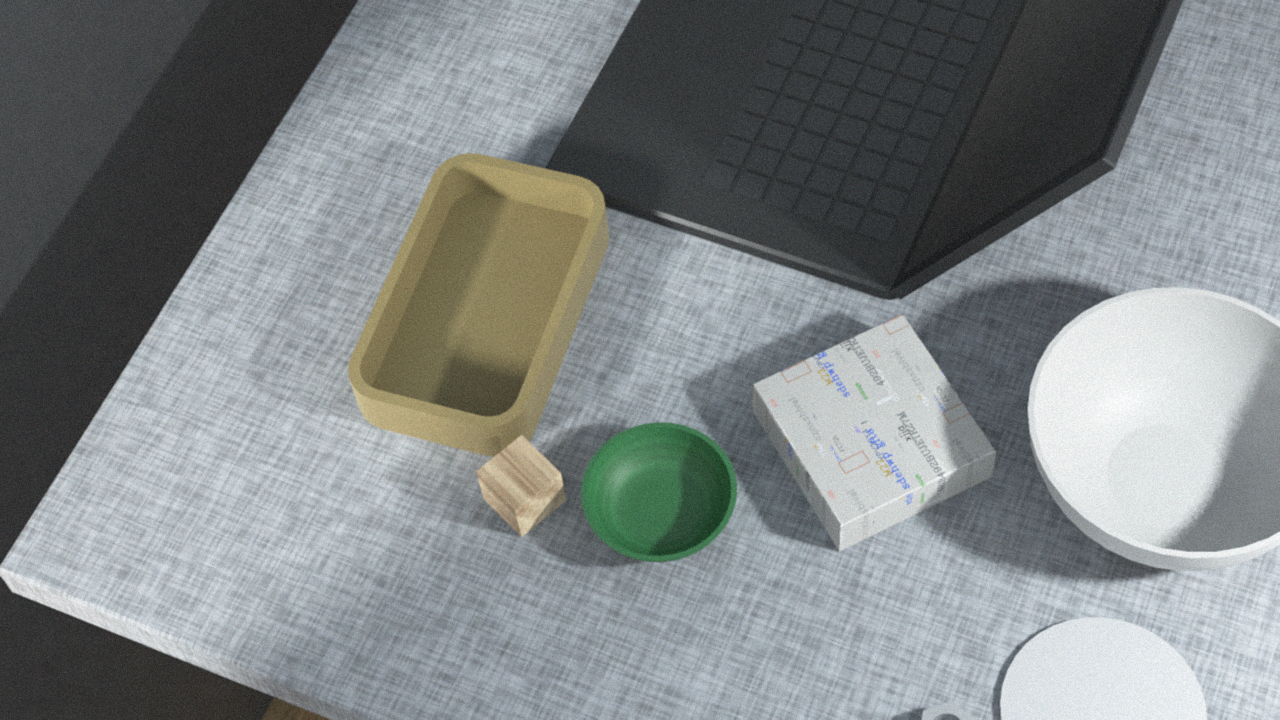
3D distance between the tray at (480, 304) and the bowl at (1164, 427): 15 inches
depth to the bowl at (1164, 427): 44 inches
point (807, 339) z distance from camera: 46 inches
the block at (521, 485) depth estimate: 43 inches
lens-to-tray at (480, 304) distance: 46 inches
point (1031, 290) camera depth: 46 inches
